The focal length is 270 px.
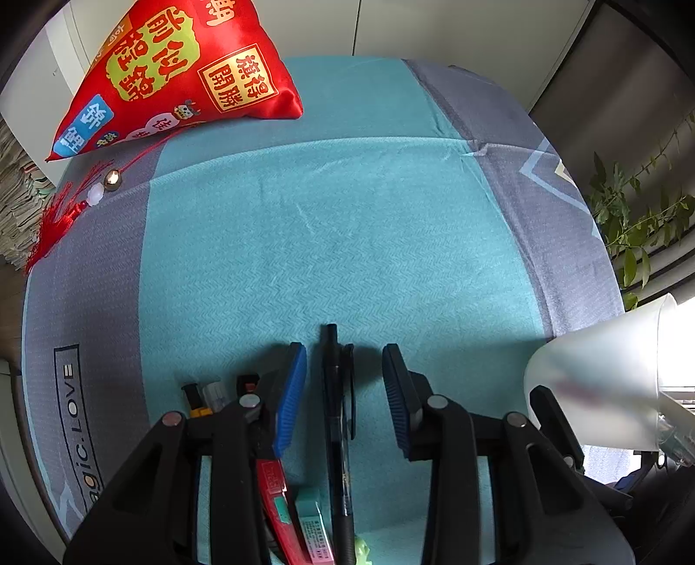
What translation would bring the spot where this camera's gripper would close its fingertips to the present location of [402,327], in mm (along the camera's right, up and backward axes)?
(28, 12, -3)

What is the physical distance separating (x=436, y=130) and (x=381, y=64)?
13.1cm

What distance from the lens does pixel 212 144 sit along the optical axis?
161 mm

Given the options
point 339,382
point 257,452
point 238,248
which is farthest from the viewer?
point 238,248

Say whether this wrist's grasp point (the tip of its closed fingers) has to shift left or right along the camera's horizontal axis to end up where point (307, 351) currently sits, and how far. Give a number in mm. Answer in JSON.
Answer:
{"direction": "left", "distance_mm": 20}

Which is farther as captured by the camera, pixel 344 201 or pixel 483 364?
pixel 344 201

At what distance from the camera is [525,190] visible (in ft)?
0.588

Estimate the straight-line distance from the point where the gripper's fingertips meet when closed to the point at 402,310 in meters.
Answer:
0.036

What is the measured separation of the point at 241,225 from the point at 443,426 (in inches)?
5.52

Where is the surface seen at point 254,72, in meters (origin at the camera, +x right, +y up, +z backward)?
(-0.063, 0.142, -0.129)

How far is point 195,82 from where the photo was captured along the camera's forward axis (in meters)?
0.113

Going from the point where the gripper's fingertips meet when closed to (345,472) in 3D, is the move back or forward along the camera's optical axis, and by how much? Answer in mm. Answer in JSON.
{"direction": "back", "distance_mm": 33}

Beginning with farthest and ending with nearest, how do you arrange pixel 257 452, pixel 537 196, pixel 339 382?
pixel 537 196 → pixel 339 382 → pixel 257 452

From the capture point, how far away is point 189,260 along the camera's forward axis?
133mm

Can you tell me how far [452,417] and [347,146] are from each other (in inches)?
6.79

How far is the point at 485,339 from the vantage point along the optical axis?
0.136 meters

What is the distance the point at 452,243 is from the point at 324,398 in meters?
0.115

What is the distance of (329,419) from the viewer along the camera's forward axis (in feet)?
0.355

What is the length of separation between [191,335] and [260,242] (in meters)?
0.063

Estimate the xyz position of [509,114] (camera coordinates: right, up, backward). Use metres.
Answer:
(0.189, 0.200, -0.223)

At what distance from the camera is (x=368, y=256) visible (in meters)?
0.145

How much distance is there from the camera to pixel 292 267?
138mm

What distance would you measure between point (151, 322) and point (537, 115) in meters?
0.940

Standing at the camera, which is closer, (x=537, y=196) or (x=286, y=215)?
(x=286, y=215)

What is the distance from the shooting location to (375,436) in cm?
11.4

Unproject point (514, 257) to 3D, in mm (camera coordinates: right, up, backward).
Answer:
(112, 18, -155)

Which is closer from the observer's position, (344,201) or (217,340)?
(217,340)
